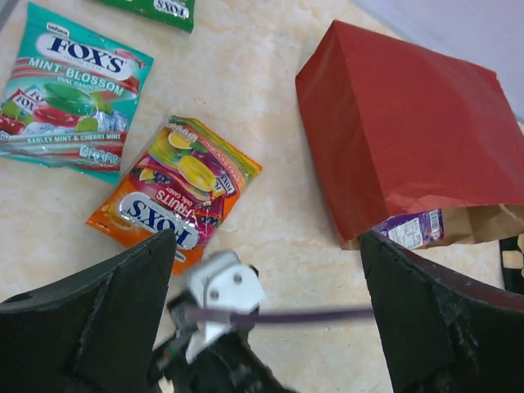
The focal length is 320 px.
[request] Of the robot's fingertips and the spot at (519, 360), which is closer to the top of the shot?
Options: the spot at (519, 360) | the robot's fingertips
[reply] the robot's fingertips
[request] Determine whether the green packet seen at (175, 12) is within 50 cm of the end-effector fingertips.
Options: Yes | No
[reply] Yes
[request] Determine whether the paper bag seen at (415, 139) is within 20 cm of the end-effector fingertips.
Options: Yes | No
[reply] No
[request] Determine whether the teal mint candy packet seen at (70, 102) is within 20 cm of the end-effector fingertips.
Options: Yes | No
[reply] No
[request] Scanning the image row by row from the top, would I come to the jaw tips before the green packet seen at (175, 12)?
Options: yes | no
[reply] no
